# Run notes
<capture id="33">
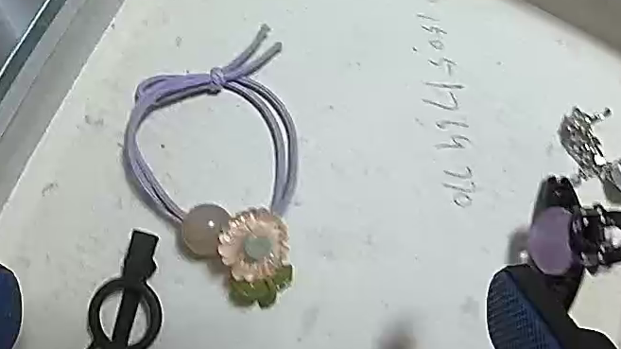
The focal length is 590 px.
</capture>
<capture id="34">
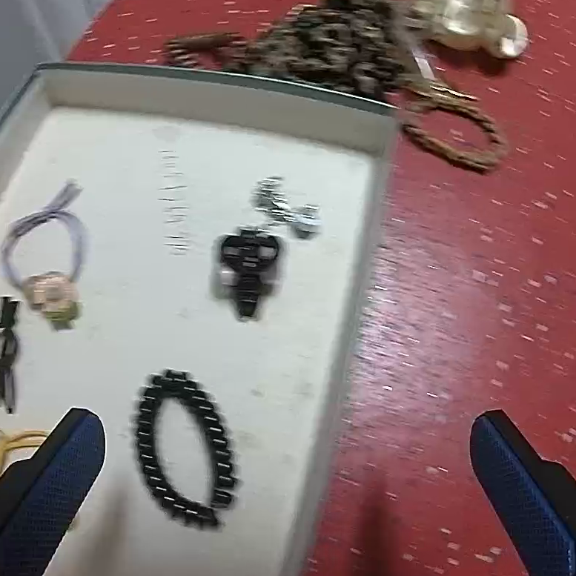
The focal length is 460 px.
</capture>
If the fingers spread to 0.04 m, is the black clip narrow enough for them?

Yes

